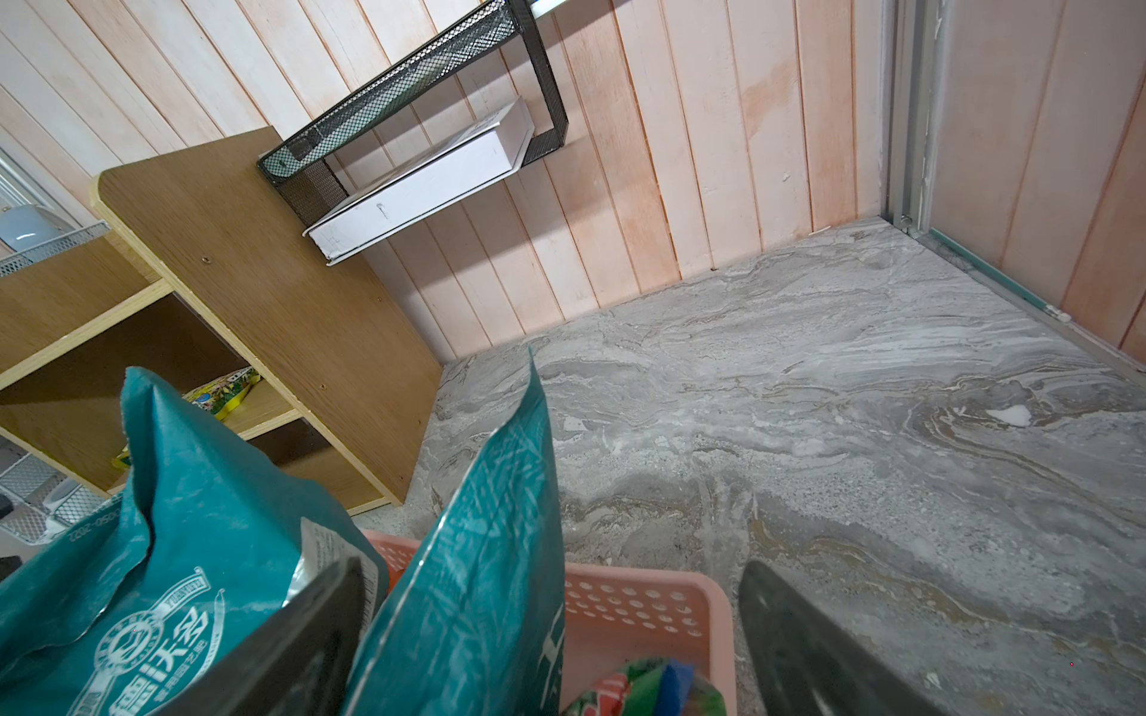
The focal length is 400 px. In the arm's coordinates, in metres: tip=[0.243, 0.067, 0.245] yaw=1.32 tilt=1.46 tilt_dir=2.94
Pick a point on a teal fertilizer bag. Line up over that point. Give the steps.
Teal fertilizer bag: at (145, 592)
Going straight down, the gripper lands at: (643, 692)
Error right in the picture ≈ -0.220 m
Error up in the picture ≈ 0.048 m
Picture right, in the arm's axes = (cos(yaw), sin(yaw)) = (cos(1.32), sin(1.32)) = (0.248, 0.969)
Picture up, in the arm's axes = (-sin(yaw), cos(yaw)) = (-0.969, 0.248)
Move = error right × picture right + error up × picture up = -0.220 × (0.248, 0.969) + 0.048 × (-0.969, 0.248) = (-0.101, -0.201) m
New position = tip + move = (0.243, 0.067) + (-0.101, -0.201) = (0.142, -0.134) m
Length of the move = √((-0.101)² + (-0.201)²) = 0.225 m
Lined up already (within 0.02 m)? 0.225 ≥ 0.02, so no
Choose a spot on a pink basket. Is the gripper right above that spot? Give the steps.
Pink basket: at (634, 613)
Going straight down, the gripper lands at: (643, 692)
Error right in the picture ≈ -0.031 m
Error up in the picture ≈ 0.082 m
Picture right, in the arm's axes = (cos(yaw), sin(yaw)) = (cos(1.32), sin(1.32)) = (0.248, 0.969)
Picture up, in the arm's axes = (-sin(yaw), cos(yaw)) = (-0.969, 0.248)
Move = error right × picture right + error up × picture up = -0.031 × (0.248, 0.969) + 0.082 × (-0.969, 0.248) = (-0.087, -0.010) m
New position = tip + move = (0.243, 0.067) + (-0.087, -0.010) = (0.156, 0.057) m
Length of the move = √((-0.087)² + (-0.010)²) = 0.088 m
Lined up (within 0.02 m)? 0.088 ≥ 0.02, so no
